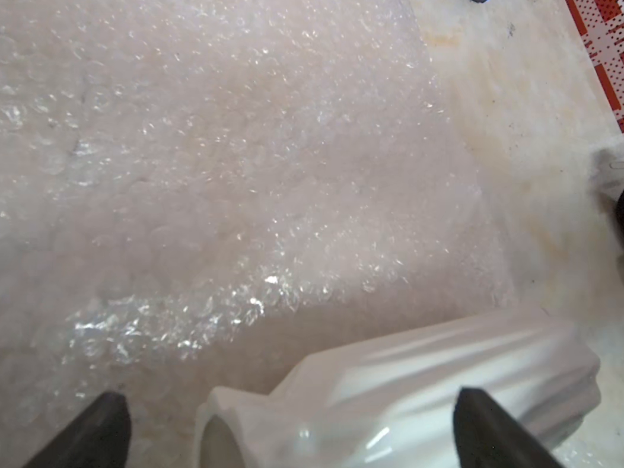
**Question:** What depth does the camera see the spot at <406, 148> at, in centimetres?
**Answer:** 25.1 centimetres

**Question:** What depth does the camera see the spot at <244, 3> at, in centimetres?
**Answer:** 19.7 centimetres

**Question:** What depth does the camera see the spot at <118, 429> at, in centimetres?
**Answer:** 9.9 centimetres

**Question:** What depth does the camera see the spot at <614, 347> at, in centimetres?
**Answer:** 35.6 centimetres

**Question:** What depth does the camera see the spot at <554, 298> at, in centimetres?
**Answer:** 31.7 centimetres

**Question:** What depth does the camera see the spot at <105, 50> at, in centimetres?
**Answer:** 15.0 centimetres

